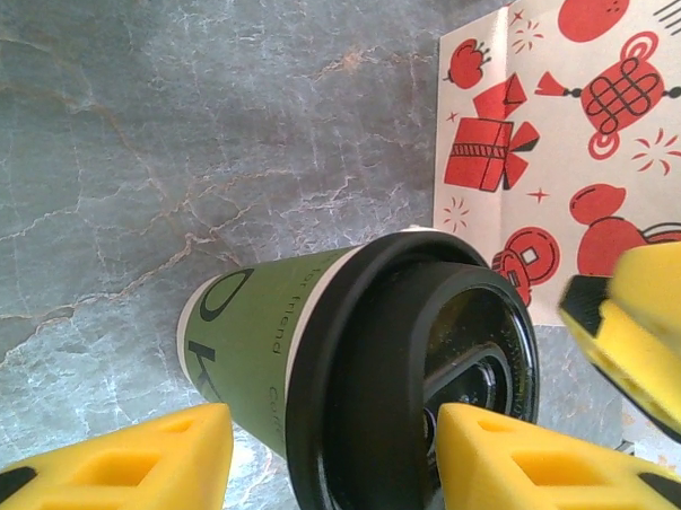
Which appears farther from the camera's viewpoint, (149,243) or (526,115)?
(526,115)

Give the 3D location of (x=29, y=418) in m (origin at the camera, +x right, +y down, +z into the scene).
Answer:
(-0.110, 0.058, 0.152)

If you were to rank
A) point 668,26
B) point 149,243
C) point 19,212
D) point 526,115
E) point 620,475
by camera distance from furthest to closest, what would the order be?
point 526,115, point 668,26, point 149,243, point 19,212, point 620,475

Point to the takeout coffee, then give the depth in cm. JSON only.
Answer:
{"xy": [345, 371], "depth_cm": 9.8}

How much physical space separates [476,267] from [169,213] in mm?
133

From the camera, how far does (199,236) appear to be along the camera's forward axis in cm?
19.9

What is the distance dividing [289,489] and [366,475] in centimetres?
16.2

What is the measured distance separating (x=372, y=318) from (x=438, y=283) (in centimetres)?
1.8

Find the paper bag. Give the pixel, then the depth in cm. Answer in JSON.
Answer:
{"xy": [559, 123], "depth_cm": 25.7}

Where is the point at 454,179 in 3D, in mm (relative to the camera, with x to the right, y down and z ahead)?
(79, -52, 310)

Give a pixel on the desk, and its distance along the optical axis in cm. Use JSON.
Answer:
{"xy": [130, 146], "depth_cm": 17.9}

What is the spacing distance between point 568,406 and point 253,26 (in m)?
0.496

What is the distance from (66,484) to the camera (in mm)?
59

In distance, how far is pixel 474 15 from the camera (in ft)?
1.227

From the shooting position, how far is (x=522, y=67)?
28.0cm

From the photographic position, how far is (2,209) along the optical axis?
0.149 metres

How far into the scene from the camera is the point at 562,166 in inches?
9.92

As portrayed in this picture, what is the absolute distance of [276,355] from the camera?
113mm

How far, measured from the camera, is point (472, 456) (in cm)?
7.2

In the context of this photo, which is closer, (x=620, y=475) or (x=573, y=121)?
(x=620, y=475)
